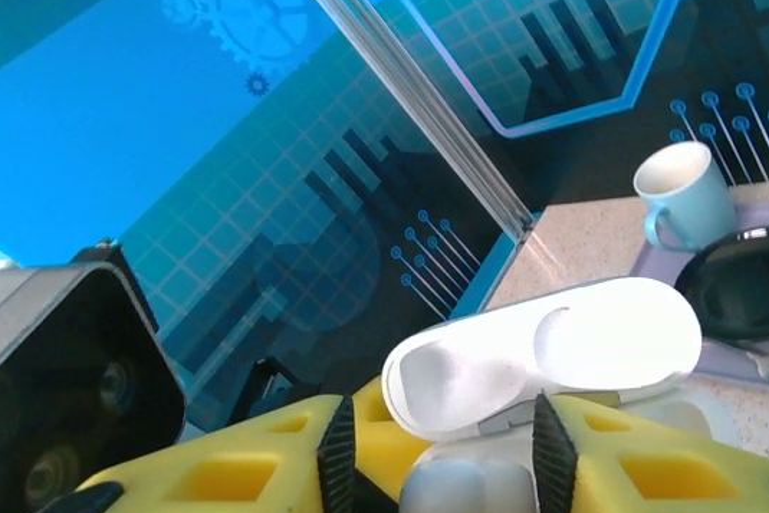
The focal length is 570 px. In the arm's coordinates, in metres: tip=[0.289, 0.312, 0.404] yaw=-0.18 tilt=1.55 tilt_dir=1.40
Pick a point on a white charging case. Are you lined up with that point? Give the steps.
White charging case: at (542, 361)
Spot straight below the gripper: (505, 482)
Offset right in the picture ≈ 0.016 m
Offset up in the picture ≈ 0.013 m
Picture right, in the arm's axes = (cos(yaw), sin(yaw)) = (cos(-0.18), sin(-0.18)) = (0.984, -0.179)
Picture up, in the arm's axes = (-sin(yaw), cos(yaw)) = (0.179, 0.984)
Move = offset right × picture right + offset up × picture up = 0.016 × (0.984, -0.179) + 0.013 × (0.179, 0.984) = (0.018, 0.010) m
Target = tip + move = (0.289, 0.312) + (0.018, 0.010) = (0.307, 0.322) m
Distance to move = √(0.018² + 0.010²) = 0.021 m
Lined up (within 0.02 m)? 0.021 ≥ 0.02, so no
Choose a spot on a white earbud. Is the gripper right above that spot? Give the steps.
White earbud: at (462, 506)
Spot straight below the gripper: (505, 482)
Offset right in the picture ≈ -0.009 m
Offset up in the picture ≈ -0.003 m
Picture right, in the arm's axes = (cos(yaw), sin(yaw)) = (cos(-0.18), sin(-0.18)) = (0.984, -0.179)
Picture up, in the arm's axes = (-sin(yaw), cos(yaw)) = (0.179, 0.984)
Move = offset right × picture right + offset up × picture up = -0.009 × (0.984, -0.179) + (-0.003) × (0.179, 0.984) = (-0.009, -0.001) m
Target = tip + move = (0.289, 0.312) + (-0.009, -0.001) = (0.280, 0.311) m
Distance to move = √((-0.009)² + (-0.001)²) = 0.009 m
Lined up (within 0.02 m)? 0.009 < 0.02, so yes
